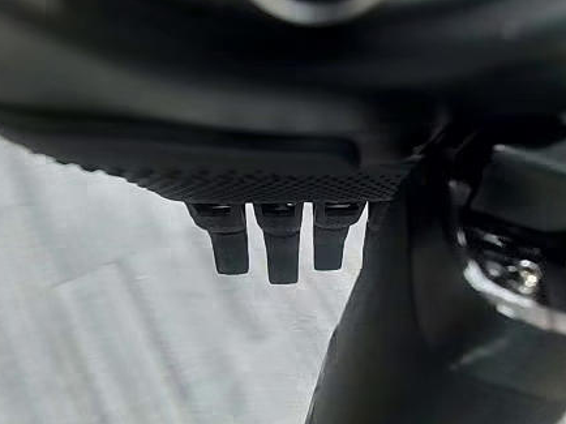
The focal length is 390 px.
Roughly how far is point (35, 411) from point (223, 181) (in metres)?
0.581

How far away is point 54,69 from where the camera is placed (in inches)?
2.66

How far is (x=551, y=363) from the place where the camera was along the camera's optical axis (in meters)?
0.056

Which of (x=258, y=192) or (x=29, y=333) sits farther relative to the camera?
(x=29, y=333)

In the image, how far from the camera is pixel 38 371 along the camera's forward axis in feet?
1.735

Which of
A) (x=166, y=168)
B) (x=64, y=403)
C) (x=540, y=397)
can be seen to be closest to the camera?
(x=540, y=397)

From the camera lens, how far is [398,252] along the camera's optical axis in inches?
2.73

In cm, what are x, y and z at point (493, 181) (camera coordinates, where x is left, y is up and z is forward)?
(-3.3, 0.5, 5.9)

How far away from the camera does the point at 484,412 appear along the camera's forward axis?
61 millimetres

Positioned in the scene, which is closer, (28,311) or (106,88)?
(106,88)

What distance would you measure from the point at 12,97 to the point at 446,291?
0.260 feet

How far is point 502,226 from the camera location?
0.061 metres

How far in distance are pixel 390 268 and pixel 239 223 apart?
0.077m

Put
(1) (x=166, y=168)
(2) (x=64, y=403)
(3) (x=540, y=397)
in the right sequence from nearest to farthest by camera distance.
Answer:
(3) (x=540, y=397) < (1) (x=166, y=168) < (2) (x=64, y=403)

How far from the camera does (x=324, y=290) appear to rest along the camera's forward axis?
60.1 cm

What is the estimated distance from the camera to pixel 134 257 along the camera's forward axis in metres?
0.593

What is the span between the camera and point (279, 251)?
0.163 meters

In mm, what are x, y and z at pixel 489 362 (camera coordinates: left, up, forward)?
(-33, -24, 58)

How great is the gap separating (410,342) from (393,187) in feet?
0.103

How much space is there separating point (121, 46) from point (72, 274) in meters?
0.592

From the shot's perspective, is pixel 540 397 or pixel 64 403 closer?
pixel 540 397

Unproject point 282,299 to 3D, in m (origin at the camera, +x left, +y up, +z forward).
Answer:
(0.001, -0.133, 0.591)

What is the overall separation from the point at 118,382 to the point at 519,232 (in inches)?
22.87
